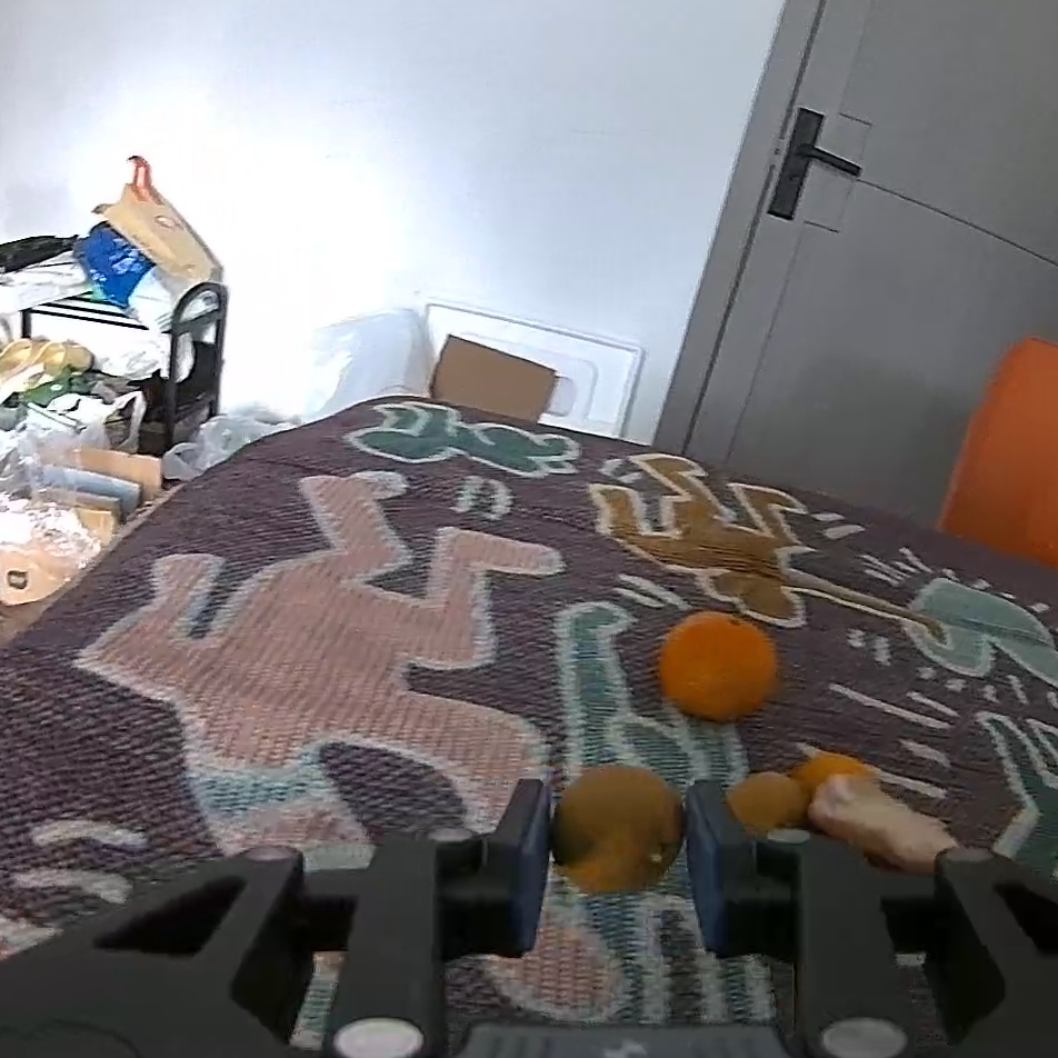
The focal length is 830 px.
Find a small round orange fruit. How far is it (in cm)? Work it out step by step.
Position in the image: (617, 826)
Opposite edges: (618, 765), (618, 892)
Span in pixels = 892 - 765 = 127 px
Actual span ≈ 2.1 cm
Depth = focal length * actual span / span in pixels = 830 * 2.1 / 127 = 13.7 cm
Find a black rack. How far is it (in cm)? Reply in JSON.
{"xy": [78, 329], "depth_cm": 145.1}
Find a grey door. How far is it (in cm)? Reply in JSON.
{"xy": [945, 151], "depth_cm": 141.8}
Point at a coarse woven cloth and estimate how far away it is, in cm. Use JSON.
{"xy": [211, 685], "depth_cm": 23.7}
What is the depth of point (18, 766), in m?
0.185
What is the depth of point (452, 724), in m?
0.255
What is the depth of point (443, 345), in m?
1.620
